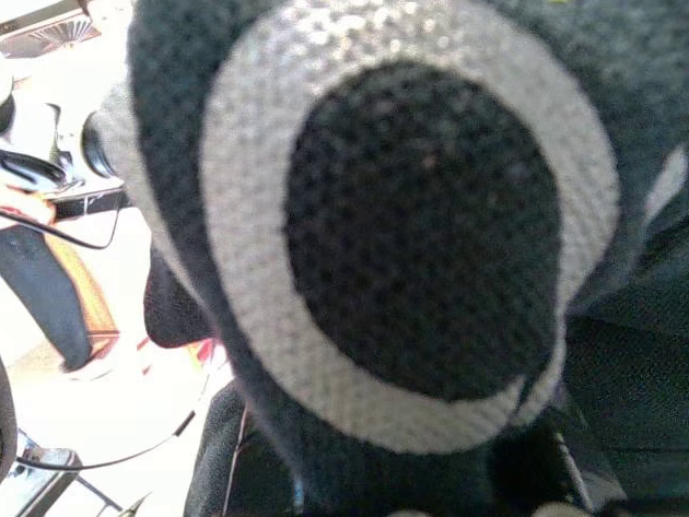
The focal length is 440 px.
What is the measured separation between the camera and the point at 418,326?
62mm

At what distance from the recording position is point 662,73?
0.056m

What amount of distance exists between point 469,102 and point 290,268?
1.26 inches

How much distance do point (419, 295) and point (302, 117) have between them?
2.8cm

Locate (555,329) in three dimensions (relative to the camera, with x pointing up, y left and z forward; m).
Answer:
(-0.011, -0.032, 0.067)

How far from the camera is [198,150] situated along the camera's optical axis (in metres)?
0.056

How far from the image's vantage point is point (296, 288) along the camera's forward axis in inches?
2.41

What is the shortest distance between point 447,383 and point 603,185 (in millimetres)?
36

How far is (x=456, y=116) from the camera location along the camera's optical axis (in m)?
0.056

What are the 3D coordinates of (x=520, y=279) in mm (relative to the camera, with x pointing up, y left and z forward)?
(-3, -25, 63)

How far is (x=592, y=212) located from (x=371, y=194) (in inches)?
1.28

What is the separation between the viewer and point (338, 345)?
0.063 m

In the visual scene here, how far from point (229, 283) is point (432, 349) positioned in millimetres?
30

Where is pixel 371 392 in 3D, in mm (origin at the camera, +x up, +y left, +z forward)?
(-20, -4, 65)

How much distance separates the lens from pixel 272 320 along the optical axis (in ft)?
0.207

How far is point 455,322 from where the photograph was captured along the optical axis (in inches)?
2.44

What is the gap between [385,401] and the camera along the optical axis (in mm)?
65
